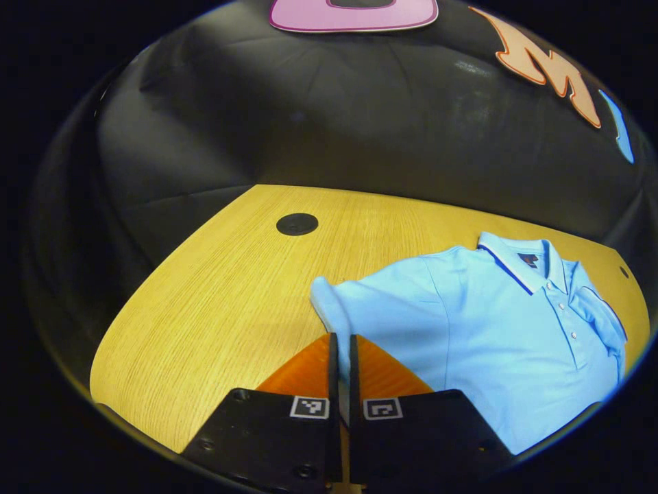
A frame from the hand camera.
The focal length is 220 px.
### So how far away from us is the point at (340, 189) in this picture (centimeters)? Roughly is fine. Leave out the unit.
38

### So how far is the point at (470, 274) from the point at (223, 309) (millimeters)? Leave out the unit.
243

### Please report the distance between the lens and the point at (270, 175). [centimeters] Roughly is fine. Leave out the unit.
37

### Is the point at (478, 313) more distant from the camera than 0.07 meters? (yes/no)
Yes.

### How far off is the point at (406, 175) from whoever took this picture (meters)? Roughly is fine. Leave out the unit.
0.33

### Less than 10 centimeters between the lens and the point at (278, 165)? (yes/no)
No.

